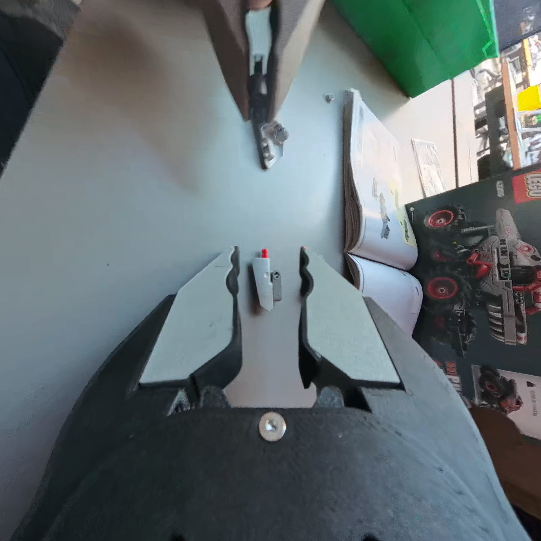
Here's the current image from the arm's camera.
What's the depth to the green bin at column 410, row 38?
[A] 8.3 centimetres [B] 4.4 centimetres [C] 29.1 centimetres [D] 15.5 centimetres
C
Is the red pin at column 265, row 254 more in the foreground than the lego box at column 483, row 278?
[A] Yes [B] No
A
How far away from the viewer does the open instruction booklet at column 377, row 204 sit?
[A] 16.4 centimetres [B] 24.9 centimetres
B
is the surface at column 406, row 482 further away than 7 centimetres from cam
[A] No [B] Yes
A
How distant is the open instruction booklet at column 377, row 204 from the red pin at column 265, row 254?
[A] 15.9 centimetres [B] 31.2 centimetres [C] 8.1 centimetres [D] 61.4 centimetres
A
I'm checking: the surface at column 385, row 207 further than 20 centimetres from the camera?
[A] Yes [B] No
A
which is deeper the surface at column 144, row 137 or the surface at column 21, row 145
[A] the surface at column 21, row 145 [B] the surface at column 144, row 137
B
